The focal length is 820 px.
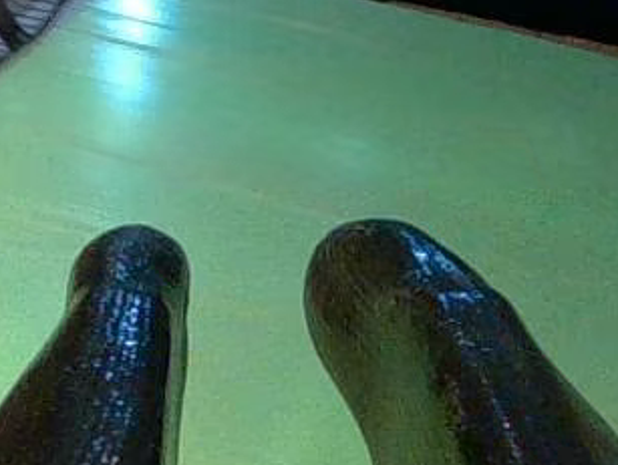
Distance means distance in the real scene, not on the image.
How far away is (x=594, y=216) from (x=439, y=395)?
0.33 m

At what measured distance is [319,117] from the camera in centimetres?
41.2

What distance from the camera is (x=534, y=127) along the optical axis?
1.449 feet

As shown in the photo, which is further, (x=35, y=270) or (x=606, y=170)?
(x=606, y=170)

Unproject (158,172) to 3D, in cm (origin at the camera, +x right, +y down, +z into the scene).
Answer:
(-6.5, -2.6, 34.9)

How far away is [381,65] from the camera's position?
47.6 centimetres

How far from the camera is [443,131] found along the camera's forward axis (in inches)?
16.58

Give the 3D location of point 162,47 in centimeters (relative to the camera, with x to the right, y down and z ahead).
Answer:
(-8.2, -10.4, 45.0)

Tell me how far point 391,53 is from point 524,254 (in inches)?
7.47

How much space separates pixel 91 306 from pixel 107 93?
33.7 cm

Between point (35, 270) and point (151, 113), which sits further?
point (151, 113)

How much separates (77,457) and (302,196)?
29.5 cm

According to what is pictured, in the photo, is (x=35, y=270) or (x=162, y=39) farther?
(x=162, y=39)

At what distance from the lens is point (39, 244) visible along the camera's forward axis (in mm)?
296

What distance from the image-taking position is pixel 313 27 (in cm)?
50.4

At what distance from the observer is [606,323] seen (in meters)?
0.32

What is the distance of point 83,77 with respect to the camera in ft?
1.34

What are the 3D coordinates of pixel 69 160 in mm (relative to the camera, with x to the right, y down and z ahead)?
(-103, -31, 344)

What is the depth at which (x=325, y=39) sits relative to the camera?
19.39 inches

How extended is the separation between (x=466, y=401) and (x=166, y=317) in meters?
0.03

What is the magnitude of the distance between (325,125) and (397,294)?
1.075ft
